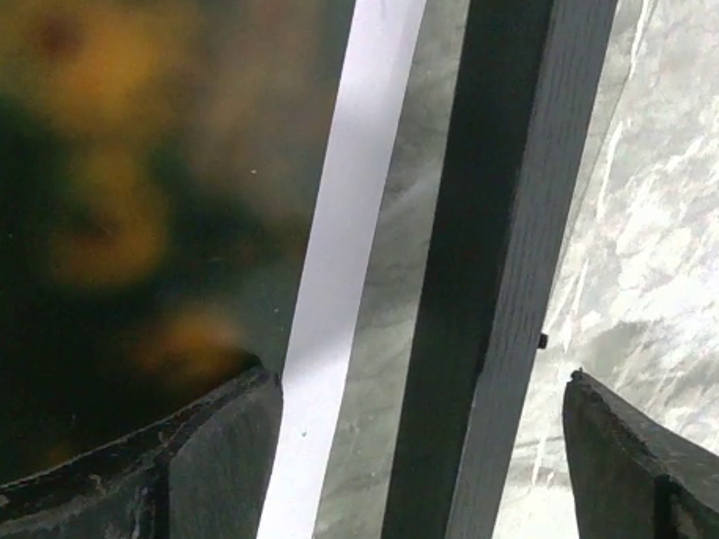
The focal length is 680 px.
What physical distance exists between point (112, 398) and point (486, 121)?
95 millimetres

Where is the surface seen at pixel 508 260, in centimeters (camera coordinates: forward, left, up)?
(14.9, -3.4, 0.2)

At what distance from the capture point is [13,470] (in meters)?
0.129

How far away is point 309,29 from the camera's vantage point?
130 mm

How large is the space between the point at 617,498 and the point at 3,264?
0.104 m

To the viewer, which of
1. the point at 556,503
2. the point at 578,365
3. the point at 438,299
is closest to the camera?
the point at 438,299

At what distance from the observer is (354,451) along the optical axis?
17.7cm

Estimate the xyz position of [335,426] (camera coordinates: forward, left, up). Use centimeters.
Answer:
(16.8, 0.5, -3.9)

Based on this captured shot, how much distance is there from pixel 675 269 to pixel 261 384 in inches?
6.32

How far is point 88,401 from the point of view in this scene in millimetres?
132

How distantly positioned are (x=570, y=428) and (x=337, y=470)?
6.6cm

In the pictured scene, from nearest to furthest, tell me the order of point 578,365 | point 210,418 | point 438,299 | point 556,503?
point 210,418, point 438,299, point 578,365, point 556,503

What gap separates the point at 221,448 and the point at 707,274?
7.94 inches

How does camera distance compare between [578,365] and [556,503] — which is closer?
[578,365]

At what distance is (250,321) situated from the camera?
0.477 ft

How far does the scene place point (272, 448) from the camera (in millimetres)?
147

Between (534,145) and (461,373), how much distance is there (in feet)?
0.186

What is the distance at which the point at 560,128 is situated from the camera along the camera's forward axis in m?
0.144

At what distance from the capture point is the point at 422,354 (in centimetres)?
17.2

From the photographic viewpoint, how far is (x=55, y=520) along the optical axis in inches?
2.80

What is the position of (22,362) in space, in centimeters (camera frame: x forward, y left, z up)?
(12.4, 5.7, -1.6)

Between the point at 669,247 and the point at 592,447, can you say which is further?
the point at 669,247

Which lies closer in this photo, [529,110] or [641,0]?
[529,110]
